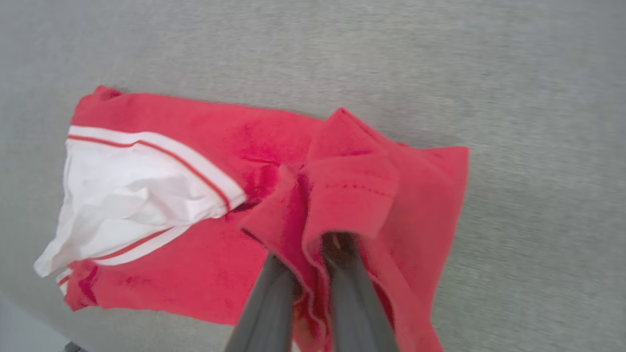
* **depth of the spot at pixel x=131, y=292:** 8.8 inches
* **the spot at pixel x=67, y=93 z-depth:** 10.6 inches
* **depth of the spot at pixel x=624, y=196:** 5.9 inches
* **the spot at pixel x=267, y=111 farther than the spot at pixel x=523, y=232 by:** 1.5 inches
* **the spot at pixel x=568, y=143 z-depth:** 6.3 inches
